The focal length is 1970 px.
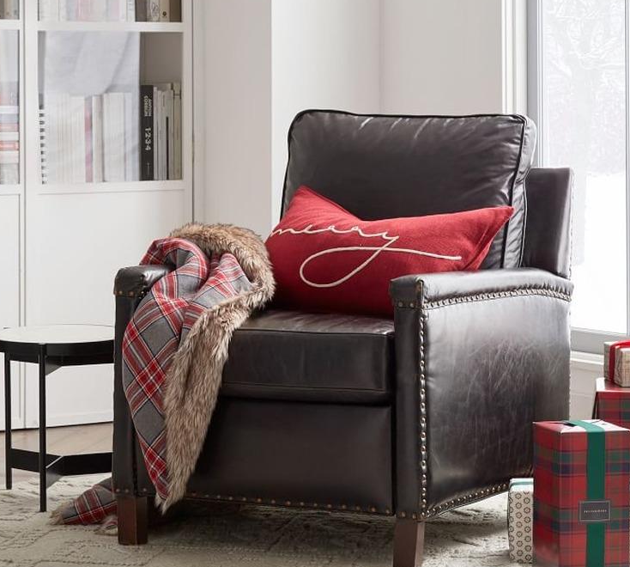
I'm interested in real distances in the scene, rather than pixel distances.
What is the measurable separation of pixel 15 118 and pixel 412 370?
3.00 m

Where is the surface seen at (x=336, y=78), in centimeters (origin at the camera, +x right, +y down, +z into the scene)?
(7, -71, 686)

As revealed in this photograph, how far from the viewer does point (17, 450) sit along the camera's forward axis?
500cm

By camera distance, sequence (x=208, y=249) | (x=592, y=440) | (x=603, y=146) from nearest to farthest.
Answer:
(x=592, y=440) < (x=208, y=249) < (x=603, y=146)

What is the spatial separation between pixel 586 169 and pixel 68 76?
71.0 inches

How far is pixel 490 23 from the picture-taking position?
624 centimetres

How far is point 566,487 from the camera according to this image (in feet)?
12.1

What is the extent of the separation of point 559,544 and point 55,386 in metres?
3.17

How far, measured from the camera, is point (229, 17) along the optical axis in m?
6.75

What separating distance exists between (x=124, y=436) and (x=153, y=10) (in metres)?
2.91

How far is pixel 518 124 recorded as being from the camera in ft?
15.6

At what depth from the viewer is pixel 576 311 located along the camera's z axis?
610 cm

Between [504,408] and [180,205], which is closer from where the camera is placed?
[504,408]

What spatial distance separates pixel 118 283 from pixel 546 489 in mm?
1065

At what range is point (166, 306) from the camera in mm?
4135

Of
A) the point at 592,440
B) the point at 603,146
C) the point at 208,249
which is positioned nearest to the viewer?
the point at 592,440

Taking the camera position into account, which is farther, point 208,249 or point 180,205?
point 180,205

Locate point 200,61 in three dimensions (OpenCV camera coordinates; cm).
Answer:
(-40, -78, 690)

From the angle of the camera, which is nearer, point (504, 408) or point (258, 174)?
point (504, 408)

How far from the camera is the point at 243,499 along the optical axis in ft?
13.3

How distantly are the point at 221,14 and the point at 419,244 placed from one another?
2.69 m

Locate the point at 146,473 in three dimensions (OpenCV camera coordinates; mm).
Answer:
(-357, 402, 4165)

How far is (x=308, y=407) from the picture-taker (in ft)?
13.0
